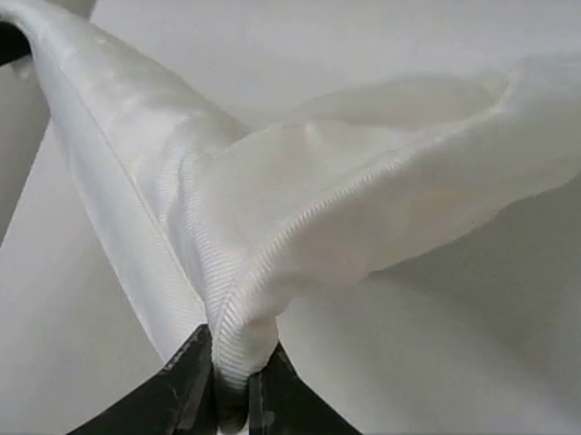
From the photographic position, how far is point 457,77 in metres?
0.423

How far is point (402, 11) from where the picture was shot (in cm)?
47.8

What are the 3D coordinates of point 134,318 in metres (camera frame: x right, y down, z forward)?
(-0.161, 0.104, 0.583)

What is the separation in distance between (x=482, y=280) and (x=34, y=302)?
1.836 feet

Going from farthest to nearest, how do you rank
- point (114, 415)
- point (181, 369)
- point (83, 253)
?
point (83, 253) → point (181, 369) → point (114, 415)

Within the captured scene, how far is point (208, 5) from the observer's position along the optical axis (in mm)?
642

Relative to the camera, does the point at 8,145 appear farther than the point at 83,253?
Yes

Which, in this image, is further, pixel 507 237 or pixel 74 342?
pixel 74 342

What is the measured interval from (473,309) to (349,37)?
0.255 metres

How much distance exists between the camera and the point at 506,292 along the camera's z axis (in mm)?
369

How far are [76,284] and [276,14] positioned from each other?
0.371 m

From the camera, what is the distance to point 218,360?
0.117 meters

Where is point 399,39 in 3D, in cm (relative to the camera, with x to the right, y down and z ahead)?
(8.4, -13.8, 47.2)

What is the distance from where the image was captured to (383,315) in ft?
1.328

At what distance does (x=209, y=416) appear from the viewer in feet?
0.337

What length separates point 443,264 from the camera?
0.394m

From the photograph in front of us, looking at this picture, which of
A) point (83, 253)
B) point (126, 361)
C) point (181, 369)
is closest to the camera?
point (181, 369)

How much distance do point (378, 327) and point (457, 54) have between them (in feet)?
0.671

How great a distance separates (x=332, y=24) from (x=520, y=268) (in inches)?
10.69

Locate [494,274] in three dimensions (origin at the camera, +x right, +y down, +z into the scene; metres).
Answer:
(0.130, 0.037, 0.375)

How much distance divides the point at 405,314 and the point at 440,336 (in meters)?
0.029

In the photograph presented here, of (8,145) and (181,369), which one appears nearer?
(181,369)

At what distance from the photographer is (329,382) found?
0.410 m
